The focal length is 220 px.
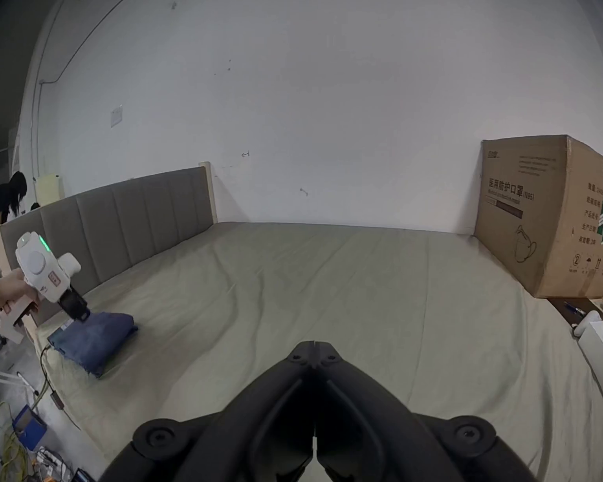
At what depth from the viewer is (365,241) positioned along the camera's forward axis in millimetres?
899

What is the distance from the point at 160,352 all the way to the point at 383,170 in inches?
43.71

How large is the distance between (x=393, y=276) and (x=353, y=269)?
0.123 meters

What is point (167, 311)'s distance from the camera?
49.9 centimetres

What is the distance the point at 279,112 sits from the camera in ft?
3.469

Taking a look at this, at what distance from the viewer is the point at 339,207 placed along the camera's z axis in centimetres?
114.3

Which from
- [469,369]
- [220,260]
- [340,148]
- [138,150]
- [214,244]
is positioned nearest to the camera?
[469,369]

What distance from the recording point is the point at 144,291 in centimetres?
58.9

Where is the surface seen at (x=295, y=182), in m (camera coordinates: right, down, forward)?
(-0.033, -0.313, 1.169)

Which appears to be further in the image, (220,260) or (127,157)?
(127,157)

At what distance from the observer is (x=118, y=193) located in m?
0.701

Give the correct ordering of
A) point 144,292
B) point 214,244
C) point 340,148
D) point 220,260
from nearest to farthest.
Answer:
point 144,292 → point 220,260 → point 214,244 → point 340,148

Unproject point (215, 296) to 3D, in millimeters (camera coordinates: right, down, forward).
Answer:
(-234, 148, 563)

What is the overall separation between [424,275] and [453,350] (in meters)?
0.311

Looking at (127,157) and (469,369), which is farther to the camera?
(127,157)

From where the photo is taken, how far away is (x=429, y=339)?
0.370m

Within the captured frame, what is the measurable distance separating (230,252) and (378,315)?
1.999ft

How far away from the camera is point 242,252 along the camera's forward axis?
846mm

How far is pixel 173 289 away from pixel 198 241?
0.454m

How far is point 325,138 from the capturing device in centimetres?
104.3

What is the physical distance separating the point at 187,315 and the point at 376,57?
4.267 feet

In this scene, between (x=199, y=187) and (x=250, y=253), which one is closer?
(x=250, y=253)

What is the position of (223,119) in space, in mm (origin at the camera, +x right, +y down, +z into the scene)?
(-462, -719, 1149)
